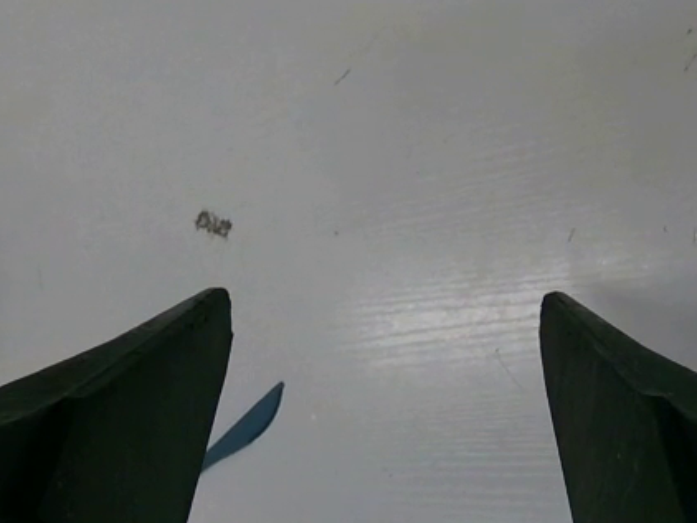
the spot at pixel x=412, y=213 depth (from camera) (inches):
11.7
distance between the spot at pixel x=537, y=350 and the spot at pixel x=412, y=213 (inches):
3.3
the spot at pixel x=582, y=438 compared to the spot at pixel x=555, y=457, nearer:
spot at pixel x=582, y=438
depth of the spot at pixel x=192, y=188 (inches):
15.2
